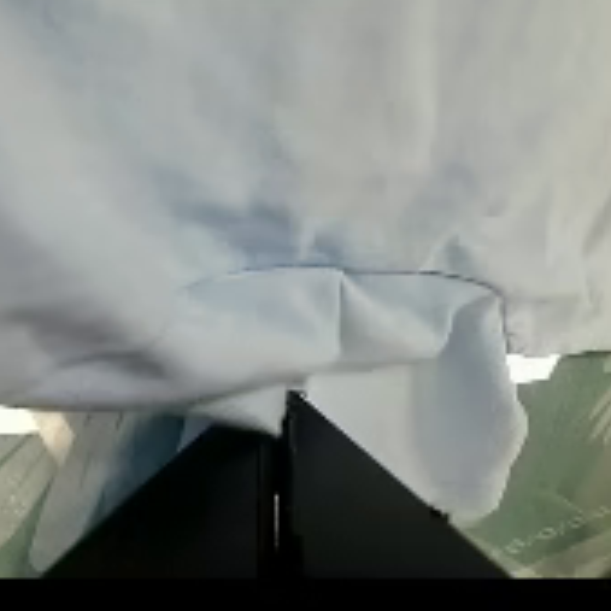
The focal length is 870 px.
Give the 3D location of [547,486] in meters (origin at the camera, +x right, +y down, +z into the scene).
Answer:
(0.108, 0.081, 0.392)

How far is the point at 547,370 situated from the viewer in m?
0.327

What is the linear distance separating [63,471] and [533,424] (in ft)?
0.721

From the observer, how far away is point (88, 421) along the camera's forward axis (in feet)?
0.562

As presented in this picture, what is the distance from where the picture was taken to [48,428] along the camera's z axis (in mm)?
166

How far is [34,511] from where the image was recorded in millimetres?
176

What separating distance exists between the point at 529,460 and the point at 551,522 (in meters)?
0.076

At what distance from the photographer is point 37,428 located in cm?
16.4

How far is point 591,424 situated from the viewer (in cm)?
39.3

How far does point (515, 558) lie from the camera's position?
1.338 feet

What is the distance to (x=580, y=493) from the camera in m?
0.431

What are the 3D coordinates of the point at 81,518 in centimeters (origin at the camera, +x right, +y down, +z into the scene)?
(-4.7, 4.5, 18.4)

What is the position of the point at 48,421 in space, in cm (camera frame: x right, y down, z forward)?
(-4.9, 2.2, 16.5)

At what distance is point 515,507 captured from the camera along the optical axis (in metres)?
0.376
